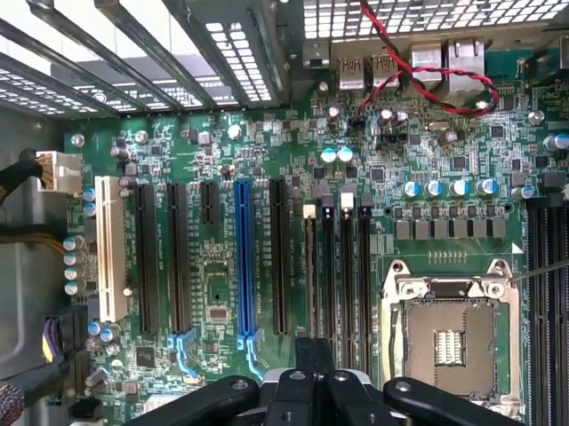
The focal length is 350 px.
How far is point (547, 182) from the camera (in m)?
0.19
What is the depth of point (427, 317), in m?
0.20
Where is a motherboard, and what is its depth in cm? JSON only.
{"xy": [242, 232], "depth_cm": 20.2}
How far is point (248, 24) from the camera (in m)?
0.11
